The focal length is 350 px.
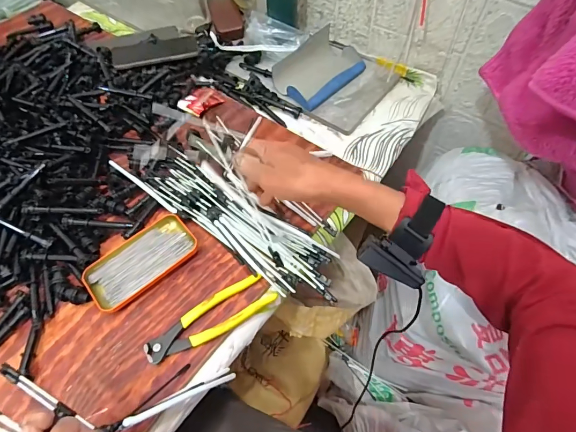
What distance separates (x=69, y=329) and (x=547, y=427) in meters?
0.494

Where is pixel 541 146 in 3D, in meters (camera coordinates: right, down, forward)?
(0.277, -0.076, 0.387)

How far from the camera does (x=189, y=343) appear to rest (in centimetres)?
43.1

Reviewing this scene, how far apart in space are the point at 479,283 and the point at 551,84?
0.581 ft

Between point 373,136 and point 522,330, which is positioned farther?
point 373,136

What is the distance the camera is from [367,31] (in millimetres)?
680

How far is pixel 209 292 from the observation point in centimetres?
47.1

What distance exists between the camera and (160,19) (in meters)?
0.819

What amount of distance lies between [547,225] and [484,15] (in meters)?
0.331

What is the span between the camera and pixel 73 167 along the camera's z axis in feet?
1.737

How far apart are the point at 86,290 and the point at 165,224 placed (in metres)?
0.131

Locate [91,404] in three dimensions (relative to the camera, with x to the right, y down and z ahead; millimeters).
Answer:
(-223, 214, 402)

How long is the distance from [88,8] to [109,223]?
66.5 centimetres

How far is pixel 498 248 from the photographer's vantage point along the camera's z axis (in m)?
0.305

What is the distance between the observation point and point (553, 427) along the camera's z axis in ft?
0.737

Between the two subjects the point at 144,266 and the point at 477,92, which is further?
the point at 477,92

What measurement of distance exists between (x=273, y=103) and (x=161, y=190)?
26.4 cm

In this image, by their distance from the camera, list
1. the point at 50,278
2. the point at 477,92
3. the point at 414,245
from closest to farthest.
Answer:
the point at 414,245
the point at 50,278
the point at 477,92

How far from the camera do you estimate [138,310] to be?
0.458 meters

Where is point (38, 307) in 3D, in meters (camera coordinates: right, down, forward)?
(-0.319, 0.118, 0.454)

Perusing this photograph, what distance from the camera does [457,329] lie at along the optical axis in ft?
1.811

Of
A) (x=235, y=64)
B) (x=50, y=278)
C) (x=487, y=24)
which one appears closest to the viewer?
(x=50, y=278)

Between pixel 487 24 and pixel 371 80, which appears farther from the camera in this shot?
pixel 371 80
